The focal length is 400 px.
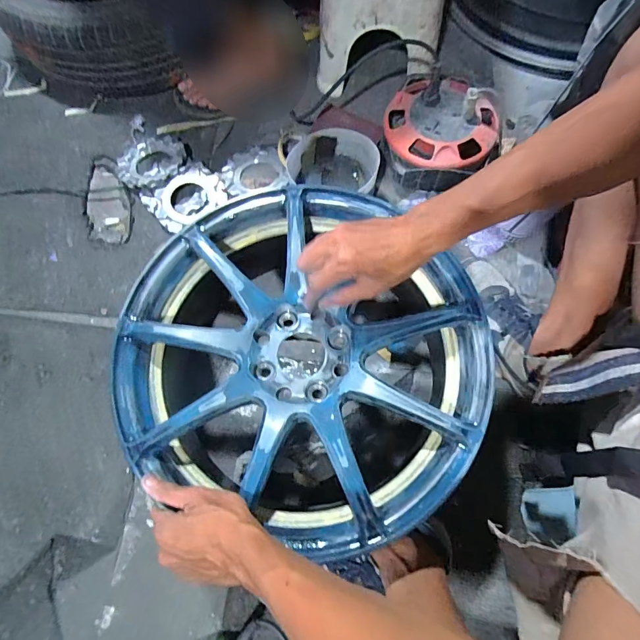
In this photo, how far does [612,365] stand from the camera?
0.393m

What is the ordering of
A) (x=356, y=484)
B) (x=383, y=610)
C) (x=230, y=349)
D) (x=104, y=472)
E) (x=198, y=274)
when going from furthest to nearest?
(x=104, y=472) → (x=198, y=274) → (x=230, y=349) → (x=356, y=484) → (x=383, y=610)

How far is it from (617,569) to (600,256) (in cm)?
33.3

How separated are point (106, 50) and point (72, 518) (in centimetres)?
80.9

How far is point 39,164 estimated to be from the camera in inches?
31.52

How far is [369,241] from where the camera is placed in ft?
1.329

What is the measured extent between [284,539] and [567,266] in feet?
1.566

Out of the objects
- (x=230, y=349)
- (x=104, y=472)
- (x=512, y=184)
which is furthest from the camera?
(x=104, y=472)

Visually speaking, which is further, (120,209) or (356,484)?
(120,209)

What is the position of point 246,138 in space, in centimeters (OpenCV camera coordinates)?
(-15.5, -38.3, 83.8)

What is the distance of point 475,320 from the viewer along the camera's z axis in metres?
0.464

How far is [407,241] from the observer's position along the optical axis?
397 millimetres

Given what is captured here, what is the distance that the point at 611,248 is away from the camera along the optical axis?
0.458 m

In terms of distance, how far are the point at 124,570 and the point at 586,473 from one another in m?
0.612

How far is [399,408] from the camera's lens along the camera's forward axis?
1.426ft

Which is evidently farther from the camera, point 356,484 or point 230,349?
point 230,349

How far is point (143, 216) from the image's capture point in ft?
2.460

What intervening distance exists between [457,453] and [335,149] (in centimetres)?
56.4

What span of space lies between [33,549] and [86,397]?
0.731 ft

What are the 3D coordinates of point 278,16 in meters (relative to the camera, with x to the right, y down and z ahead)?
(-0.083, -0.604, 0.788)

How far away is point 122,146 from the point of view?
798 millimetres

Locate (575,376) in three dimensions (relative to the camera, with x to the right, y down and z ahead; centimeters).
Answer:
(28.8, 6.3, 44.7)
